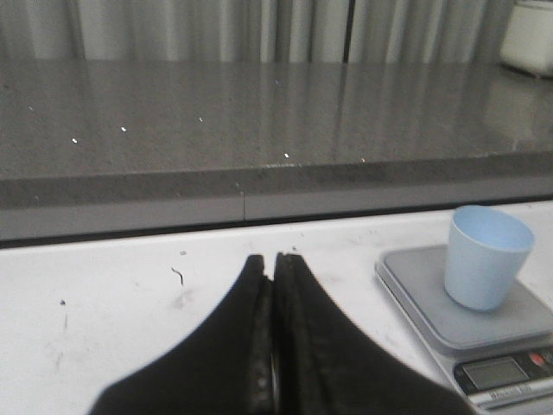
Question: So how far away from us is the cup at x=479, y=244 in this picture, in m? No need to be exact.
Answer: About 0.39m from the camera.

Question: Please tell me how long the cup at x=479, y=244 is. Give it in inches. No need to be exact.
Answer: Looks like 4in.

